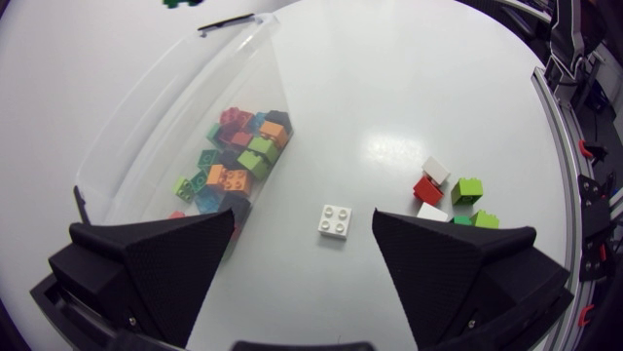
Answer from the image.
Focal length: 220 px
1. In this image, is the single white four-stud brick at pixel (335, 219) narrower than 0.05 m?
Yes.
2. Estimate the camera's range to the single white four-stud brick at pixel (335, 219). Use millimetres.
233 mm.
